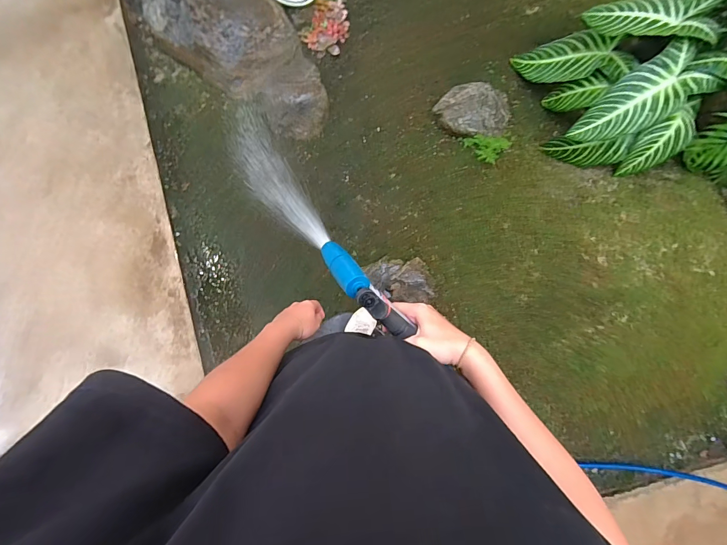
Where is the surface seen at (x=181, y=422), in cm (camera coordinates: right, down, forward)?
(-12.7, 10.4, 24.7)

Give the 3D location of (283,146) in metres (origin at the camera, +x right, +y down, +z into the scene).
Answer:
(-0.281, -0.439, 1.242)

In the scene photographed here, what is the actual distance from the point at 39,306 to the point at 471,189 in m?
1.505

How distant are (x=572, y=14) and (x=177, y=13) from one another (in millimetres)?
1288

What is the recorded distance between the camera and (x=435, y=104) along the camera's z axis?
3.944 feet

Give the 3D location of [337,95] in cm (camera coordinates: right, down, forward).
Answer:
(-9.3, -62.8, 126.0)

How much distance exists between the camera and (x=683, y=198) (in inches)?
38.27

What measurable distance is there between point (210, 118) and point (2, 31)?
0.789 meters

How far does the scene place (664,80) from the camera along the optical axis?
35.63 inches

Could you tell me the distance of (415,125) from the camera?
122.7cm

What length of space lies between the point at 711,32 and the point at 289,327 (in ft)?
3.810

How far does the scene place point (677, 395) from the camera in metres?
1.072

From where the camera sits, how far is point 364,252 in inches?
48.64

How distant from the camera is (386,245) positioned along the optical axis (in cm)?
122.3

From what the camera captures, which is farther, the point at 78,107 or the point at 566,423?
the point at 78,107

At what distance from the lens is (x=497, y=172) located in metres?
1.149

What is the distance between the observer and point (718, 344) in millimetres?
997

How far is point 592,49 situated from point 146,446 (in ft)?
4.451

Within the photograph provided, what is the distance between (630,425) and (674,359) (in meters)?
0.262
